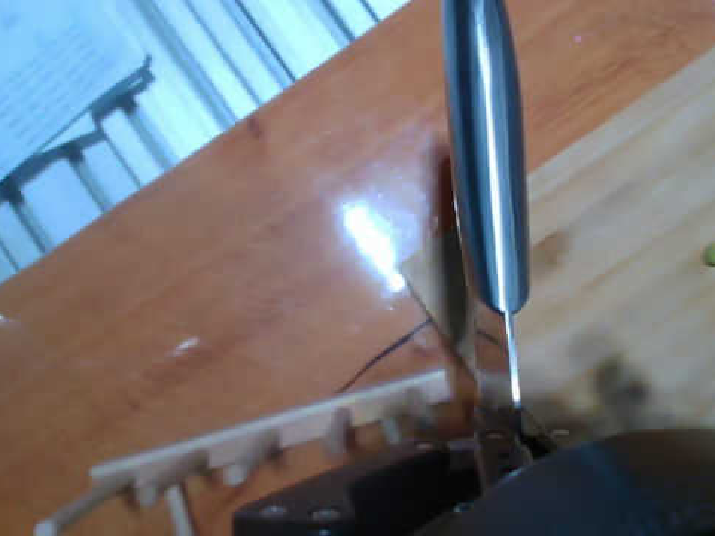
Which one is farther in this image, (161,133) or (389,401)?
(161,133)

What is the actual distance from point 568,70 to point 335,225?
172mm

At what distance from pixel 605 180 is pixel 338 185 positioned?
6.26 inches

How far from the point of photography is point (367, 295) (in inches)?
16.13

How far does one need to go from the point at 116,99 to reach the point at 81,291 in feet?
0.398

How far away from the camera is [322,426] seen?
0.392 m

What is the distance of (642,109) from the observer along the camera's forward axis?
0.392 meters

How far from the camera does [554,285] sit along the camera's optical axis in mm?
387

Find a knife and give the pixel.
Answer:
(487,164)

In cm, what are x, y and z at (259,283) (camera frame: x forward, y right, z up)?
(41.4, -5.9, -1.0)

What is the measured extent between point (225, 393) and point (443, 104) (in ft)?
0.725

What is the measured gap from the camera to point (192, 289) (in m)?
0.416

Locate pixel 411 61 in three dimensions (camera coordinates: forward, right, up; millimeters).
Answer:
(418, 34, 128)

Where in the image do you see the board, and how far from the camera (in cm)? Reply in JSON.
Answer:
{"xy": [662, 328], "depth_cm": 38.2}

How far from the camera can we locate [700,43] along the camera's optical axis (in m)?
0.407

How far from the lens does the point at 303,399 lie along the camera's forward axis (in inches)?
16.05

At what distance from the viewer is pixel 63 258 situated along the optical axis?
0.422m

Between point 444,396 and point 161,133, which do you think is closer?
point 444,396
